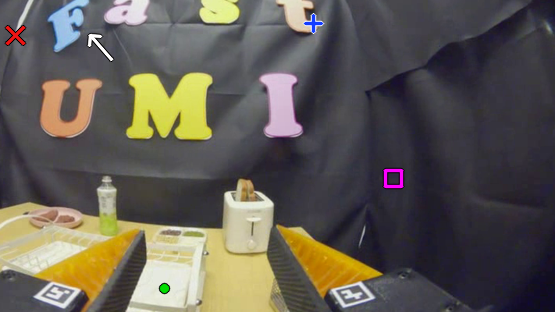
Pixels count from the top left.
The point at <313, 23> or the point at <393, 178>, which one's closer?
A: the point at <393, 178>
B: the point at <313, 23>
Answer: A: the point at <393, 178>
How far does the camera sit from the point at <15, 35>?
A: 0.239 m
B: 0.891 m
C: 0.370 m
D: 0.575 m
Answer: D: 0.575 m
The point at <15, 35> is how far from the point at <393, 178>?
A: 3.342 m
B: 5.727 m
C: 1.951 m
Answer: C: 1.951 m
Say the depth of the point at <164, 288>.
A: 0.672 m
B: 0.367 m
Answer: B: 0.367 m
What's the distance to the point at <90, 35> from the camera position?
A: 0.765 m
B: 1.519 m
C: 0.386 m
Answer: A: 0.765 m
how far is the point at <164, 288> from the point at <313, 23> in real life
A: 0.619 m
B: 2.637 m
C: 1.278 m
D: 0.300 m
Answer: C: 1.278 m
